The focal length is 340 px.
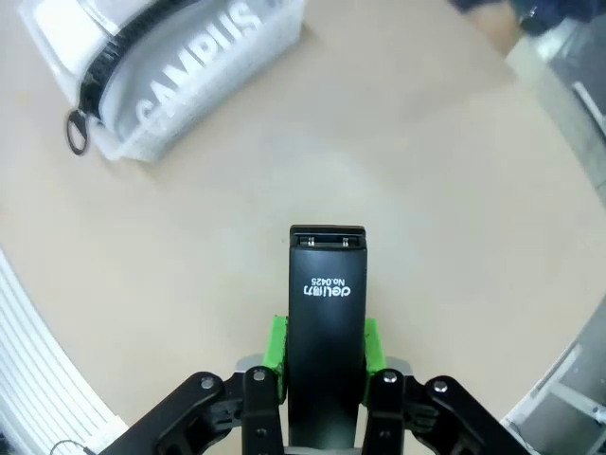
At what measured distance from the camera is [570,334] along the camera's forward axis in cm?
30.5

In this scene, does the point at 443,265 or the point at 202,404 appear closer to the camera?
the point at 202,404

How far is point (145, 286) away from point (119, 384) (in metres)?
0.120

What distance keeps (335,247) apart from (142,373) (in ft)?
0.986

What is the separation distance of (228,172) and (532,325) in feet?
1.164

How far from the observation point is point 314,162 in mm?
307

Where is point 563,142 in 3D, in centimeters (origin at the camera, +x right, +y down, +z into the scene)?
(30.1, -10.7, 30.5)

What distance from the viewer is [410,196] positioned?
1.006ft

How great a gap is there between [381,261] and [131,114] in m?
0.254

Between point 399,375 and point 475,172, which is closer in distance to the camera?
point 399,375

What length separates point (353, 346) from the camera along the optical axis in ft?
0.370

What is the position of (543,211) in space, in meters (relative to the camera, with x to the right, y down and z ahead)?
(0.258, -0.025, 0.305)

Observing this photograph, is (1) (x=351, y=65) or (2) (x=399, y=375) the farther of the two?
(1) (x=351, y=65)

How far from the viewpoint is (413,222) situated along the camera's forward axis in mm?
307

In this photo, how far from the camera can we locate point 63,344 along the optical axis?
0.312m

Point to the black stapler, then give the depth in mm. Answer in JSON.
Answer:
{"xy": [327, 314], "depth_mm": 113}

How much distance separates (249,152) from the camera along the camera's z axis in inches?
12.13

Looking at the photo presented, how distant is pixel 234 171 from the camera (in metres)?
0.308
